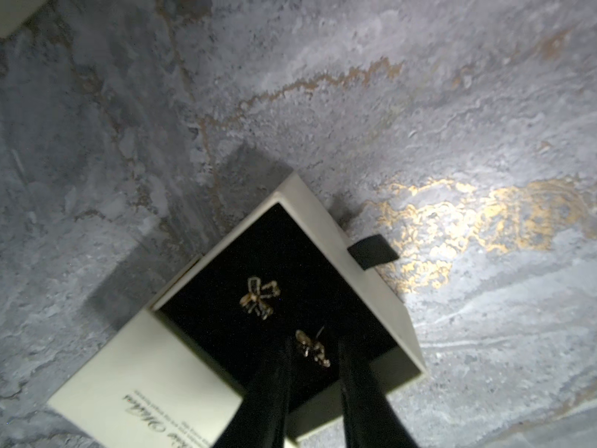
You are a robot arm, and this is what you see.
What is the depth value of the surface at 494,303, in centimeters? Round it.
It's about 10 cm away.
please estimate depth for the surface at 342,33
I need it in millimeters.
77 mm, roughly.
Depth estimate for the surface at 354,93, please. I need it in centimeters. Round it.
8 cm or so.
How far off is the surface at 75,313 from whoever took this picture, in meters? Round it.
Somewhere near 0.15 m.
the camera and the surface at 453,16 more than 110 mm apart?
No
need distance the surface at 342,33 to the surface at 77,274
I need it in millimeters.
Looks like 166 mm.
